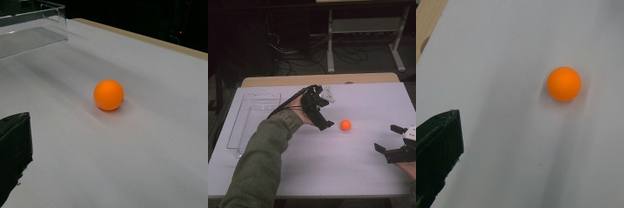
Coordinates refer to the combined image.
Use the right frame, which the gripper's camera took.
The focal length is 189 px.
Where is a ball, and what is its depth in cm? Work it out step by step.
Location: (563, 83)
Edge pixels: (546, 85), (582, 85)
Size in pixels = 582 − 546 = 36 px
Actual size ≈ 4.0 cm
Depth = focal length × actual size / size in pixels = 189 × 4.0 / 36 = 21.0 cm
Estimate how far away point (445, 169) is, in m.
0.072
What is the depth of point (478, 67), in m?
0.290
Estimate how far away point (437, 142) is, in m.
0.068
